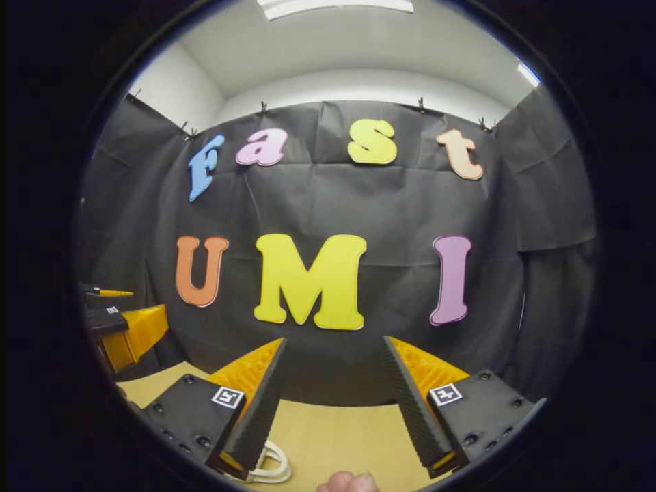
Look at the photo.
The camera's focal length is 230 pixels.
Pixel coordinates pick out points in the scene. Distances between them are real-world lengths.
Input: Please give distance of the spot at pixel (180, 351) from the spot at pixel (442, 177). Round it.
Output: approximately 56 inches
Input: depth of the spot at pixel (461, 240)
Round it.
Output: approximately 25 inches
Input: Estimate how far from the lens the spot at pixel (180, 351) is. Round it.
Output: approximately 31 inches
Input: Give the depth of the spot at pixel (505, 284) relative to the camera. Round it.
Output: approximately 25 inches
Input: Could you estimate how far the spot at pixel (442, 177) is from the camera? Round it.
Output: approximately 29 inches
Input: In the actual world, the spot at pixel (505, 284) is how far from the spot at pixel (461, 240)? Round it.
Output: approximately 11 inches
